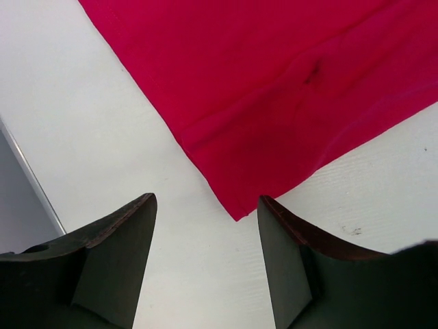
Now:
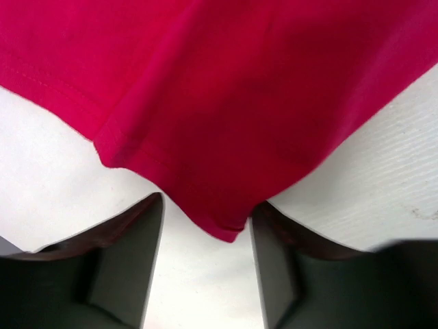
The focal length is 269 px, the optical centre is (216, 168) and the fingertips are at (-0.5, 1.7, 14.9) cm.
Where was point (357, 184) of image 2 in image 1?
[315, 203]
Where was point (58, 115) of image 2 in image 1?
[157, 110]
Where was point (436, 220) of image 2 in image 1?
[353, 236]
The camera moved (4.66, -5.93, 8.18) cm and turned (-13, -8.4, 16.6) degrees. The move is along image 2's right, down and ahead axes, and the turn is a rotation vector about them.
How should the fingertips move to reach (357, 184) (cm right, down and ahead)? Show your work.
Match in image 1: (315, 203)
Lens distortion: small
Without the rotation = (315, 203) rotated by (13, 8.4, -16.6) degrees = (361, 105)
Shift in y = 105 - 184 = -79 px
Pixels from centre = 105 - 168 = -63 px
Depth = (focal length * move down - pixels from centre * move ahead) / shift = (269 * (-5.93) - (-63) * 8.18) / (-79) = (-1595.17 - (-515.34)) / (-79) = -1079.83 / (-79) = 13.7 cm
Right of the camera = (x - centre x) * depth / focal length = (357 - 216) * 13.7 / 269 = 7.2 cm
Down from the camera = (y - centre y) * depth / focal length = (184 - 168) * 13.7 / 269 = 0.8 cm
Offset = (right, down, depth) - fingertips = (7.2, 0.8, 13.7) - (-0.5, 1.7, 14.9) = (7.7, -0.9, -1.2) cm
Between the fingers? no
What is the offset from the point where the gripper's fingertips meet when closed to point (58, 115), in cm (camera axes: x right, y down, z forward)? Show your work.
Match in image 1: (157, 110)
Lens distortion: small
Without the rotation = (157, 110) rotated by (13, 8.4, -16.6) degrees = (171, 60)
Shift in x = 171 - 58 = 113 px
Pixels from centre = 171 - 216 = -45 px
Depth = (focal length * move right - pixels from centre * move ahead) / shift = (269 * 4.66 - (-45) * 8.18) / 113 = (1253.54 - (-368.1)) / 113 = 1621.64 / 113 = 14.4 cm
Right of the camera = (x - centre x) * depth / focal length = (58 - 216) * 14.4 / 269 = -8.5 cm
Down from the camera = (y - centre y) * depth / focal length = (115 - 168) * 14.4 / 269 = -2.8 cm
Offset = (right, down, depth) - fingertips = (-8.5, -2.8, 14.4) - (-0.5, 1.7, 14.9) = (-8.0, -4.5, -0.5) cm
Between the fingers? no
